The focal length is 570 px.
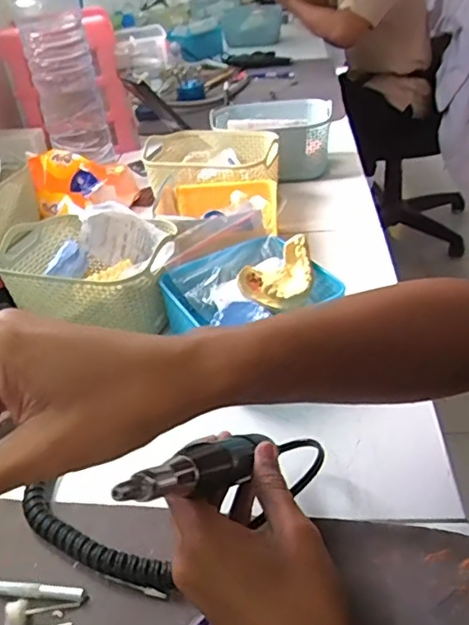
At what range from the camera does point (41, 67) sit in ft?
2.461

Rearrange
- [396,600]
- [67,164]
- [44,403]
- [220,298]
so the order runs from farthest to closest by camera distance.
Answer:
[67,164]
[220,298]
[396,600]
[44,403]

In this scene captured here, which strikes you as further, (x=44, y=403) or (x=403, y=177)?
(x=403, y=177)

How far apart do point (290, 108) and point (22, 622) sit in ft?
2.523

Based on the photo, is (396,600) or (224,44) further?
(224,44)

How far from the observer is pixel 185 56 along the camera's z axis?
1418mm

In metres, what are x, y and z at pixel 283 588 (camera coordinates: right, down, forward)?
(0.024, 0.134, 0.275)

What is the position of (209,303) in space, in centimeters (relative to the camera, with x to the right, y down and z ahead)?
(-2.3, -0.8, 52.9)

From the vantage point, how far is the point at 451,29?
1802 mm

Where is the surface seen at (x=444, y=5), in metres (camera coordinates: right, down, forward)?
(0.654, -0.957, 1.762)

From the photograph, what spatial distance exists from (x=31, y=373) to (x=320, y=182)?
0.643 m

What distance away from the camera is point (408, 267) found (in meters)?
2.081

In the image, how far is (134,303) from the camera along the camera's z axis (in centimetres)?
50.9

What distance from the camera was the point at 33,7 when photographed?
0.711 m

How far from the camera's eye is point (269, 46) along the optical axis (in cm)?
159.6

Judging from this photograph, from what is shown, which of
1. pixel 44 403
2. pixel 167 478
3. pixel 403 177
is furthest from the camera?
pixel 403 177

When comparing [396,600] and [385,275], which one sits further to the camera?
[385,275]

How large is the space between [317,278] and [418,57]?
156.5cm

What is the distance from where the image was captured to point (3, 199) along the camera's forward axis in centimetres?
72.4

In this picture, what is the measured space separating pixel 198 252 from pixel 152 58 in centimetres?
54.2

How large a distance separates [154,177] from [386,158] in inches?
52.44

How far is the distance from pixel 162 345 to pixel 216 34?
145.2 centimetres

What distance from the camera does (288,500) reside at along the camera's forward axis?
0.310m
